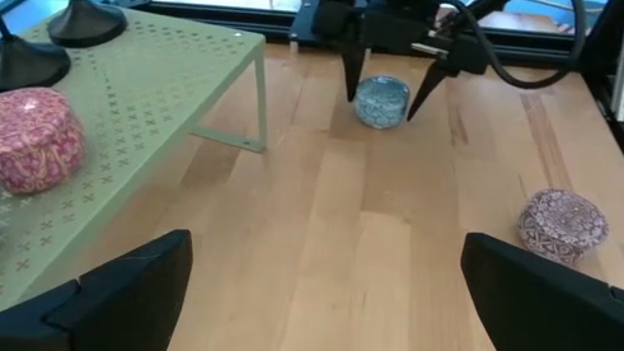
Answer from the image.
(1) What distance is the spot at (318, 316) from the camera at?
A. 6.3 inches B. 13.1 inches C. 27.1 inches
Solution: B
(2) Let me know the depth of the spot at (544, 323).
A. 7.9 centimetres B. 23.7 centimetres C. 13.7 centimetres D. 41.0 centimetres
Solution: A
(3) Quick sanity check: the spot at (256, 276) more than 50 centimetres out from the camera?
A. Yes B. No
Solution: B
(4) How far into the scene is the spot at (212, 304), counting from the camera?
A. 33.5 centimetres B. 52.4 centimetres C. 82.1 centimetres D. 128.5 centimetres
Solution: A
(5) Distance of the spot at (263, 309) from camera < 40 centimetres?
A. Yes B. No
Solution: A
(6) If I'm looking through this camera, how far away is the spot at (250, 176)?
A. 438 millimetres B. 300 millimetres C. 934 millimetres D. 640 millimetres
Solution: A
